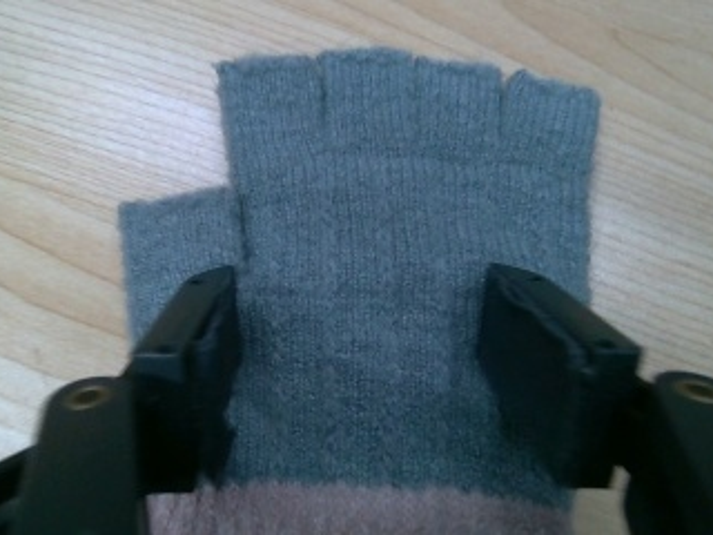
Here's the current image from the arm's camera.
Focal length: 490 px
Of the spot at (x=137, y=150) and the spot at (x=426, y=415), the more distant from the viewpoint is the spot at (x=137, y=150).
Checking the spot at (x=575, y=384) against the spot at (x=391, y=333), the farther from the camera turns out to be the spot at (x=391, y=333).
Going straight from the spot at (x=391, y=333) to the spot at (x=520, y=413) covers 2.7 cm.
